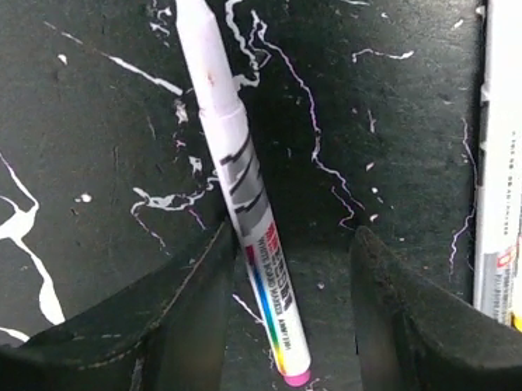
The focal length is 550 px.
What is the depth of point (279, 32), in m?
0.117
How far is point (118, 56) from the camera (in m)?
0.120
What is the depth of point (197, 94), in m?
0.121
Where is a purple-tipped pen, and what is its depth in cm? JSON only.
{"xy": [226, 157], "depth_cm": 12.8}
